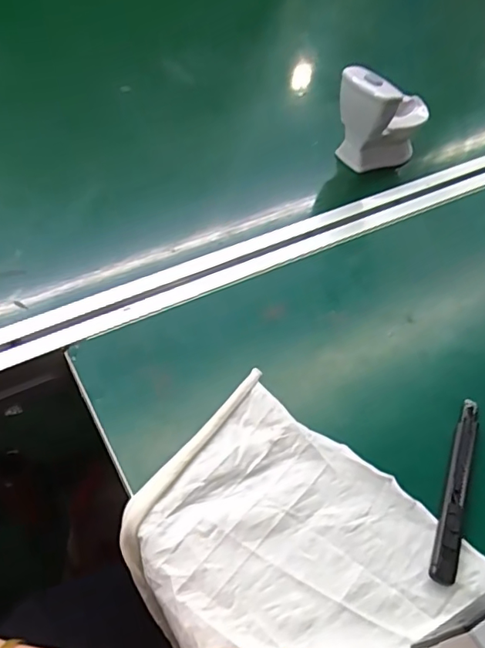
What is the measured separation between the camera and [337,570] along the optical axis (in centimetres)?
33.6

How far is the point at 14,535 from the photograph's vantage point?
0.86m

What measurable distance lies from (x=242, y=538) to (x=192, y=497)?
0.04 m

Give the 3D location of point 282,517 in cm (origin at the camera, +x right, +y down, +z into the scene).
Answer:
(2.6, 12.6, 35.0)

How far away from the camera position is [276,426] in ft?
1.27

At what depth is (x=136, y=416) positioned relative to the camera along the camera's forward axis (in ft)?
2.68

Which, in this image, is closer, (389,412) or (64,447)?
(64,447)

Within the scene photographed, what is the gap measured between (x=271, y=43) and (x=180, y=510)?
1.15 m

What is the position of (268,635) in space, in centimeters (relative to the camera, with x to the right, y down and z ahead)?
(1.5, 18.0, 31.0)

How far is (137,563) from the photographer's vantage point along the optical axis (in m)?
0.36

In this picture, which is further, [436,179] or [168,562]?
[436,179]

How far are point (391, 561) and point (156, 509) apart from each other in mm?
153

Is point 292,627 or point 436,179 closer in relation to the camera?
point 292,627

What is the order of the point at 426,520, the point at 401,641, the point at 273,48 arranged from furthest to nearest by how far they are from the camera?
the point at 273,48 > the point at 426,520 > the point at 401,641

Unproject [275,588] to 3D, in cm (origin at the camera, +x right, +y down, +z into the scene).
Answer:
(2.0, 16.0, 32.5)

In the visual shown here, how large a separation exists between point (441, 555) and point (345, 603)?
0.225 ft

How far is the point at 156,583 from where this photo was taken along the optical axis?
1.085 feet

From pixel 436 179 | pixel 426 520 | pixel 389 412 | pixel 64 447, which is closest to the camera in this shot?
pixel 426 520

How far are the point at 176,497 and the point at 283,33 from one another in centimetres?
123.5

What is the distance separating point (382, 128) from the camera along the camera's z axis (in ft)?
1.83

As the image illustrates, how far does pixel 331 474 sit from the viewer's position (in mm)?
371

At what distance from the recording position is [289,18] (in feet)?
4.36

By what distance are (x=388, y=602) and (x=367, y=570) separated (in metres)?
0.02
